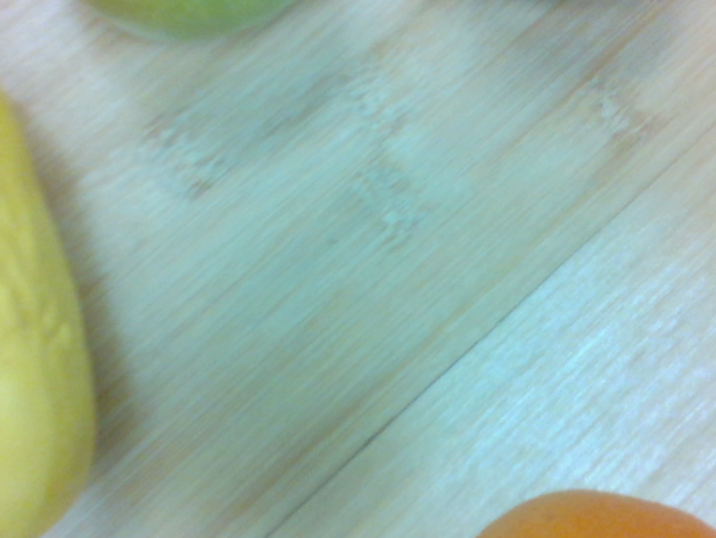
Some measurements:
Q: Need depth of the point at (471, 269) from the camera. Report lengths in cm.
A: Maybe 25.5 cm.
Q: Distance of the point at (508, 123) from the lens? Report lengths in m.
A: The camera is 0.260 m from the point at (508, 123).
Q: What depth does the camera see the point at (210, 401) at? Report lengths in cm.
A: Around 24.1 cm.
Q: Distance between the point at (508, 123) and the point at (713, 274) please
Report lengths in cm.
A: About 7.0 cm.
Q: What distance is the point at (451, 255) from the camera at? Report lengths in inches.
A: The point at (451, 255) sits about 10.0 in away.
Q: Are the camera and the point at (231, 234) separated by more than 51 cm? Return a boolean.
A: false
